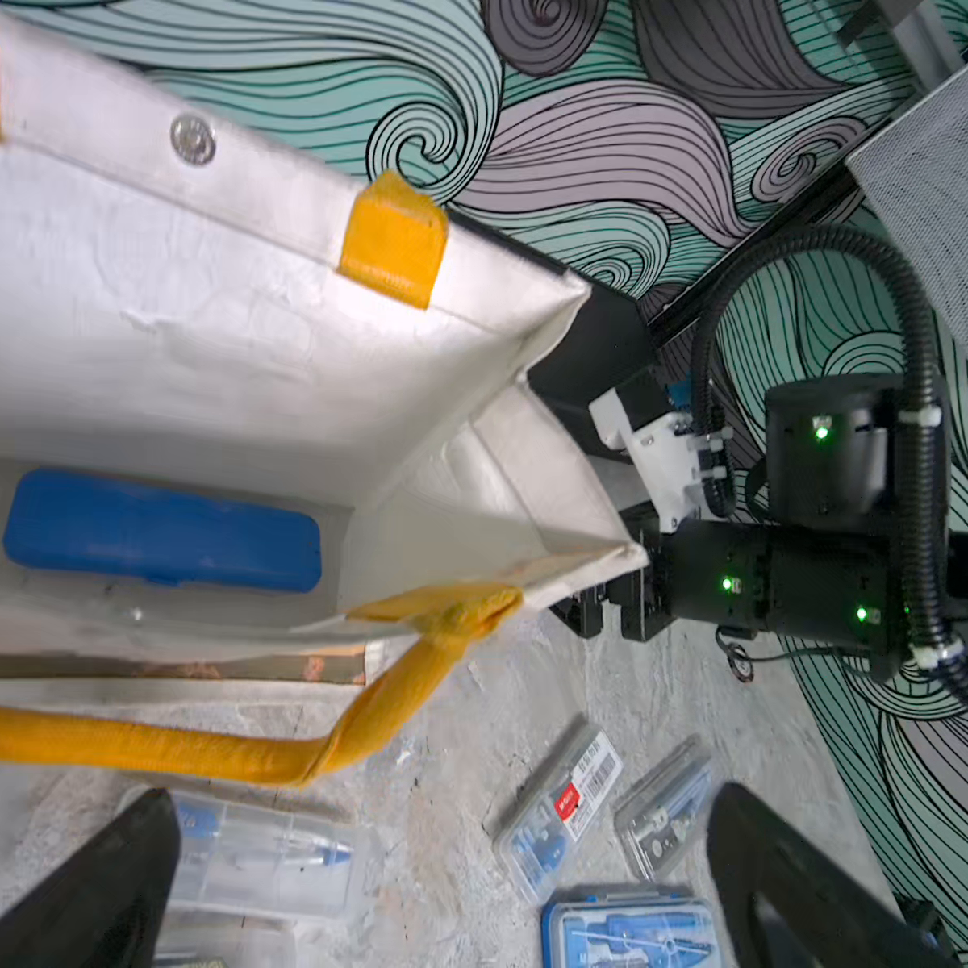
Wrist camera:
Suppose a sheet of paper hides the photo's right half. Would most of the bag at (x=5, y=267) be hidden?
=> No
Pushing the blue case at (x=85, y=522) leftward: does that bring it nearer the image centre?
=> No
